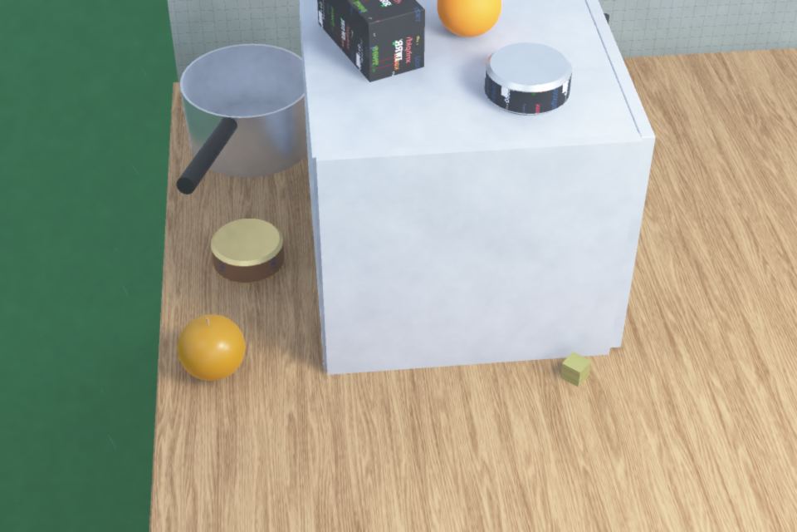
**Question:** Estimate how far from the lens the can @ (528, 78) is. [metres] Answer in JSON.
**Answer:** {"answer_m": 1.24}

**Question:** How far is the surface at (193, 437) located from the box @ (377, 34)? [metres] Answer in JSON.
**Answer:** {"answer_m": 0.45}

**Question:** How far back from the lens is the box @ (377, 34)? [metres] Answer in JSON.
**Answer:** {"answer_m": 1.27}

